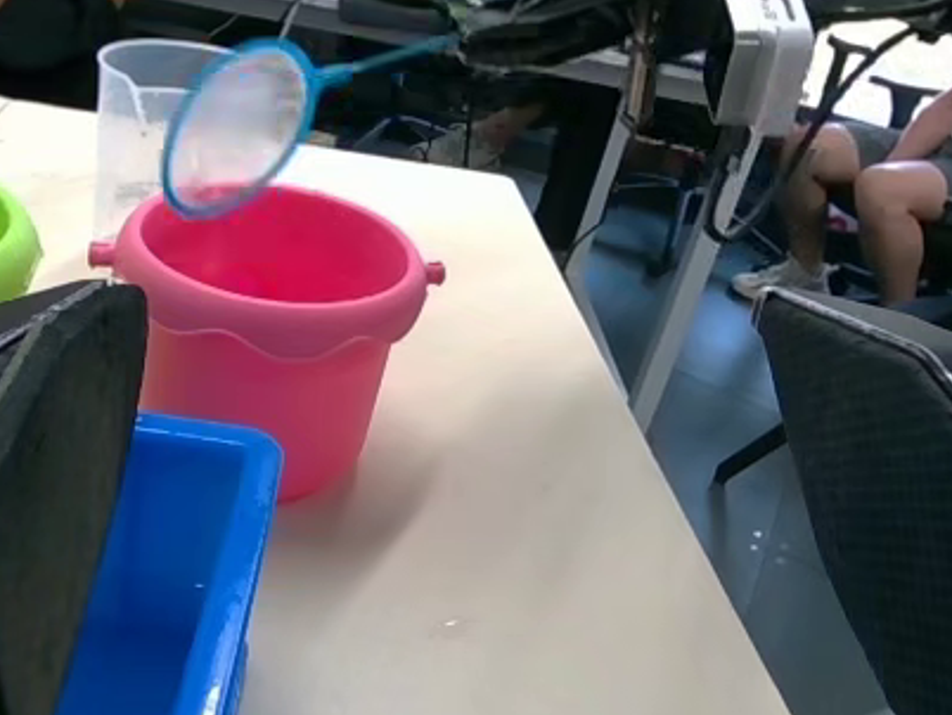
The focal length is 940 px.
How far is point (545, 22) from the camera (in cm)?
37.5
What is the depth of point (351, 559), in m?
0.36
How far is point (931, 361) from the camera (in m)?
0.07
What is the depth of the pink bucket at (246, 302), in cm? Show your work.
True span ≈ 11.2 cm
Endpoints: (125, 222), (378, 389)
Apparent span = √((378 − 125)² + (389 − 222)²) = 303 px
Distance = focal length × true span / apparent span = 940 × 11.2 / 303 = 34.7 cm
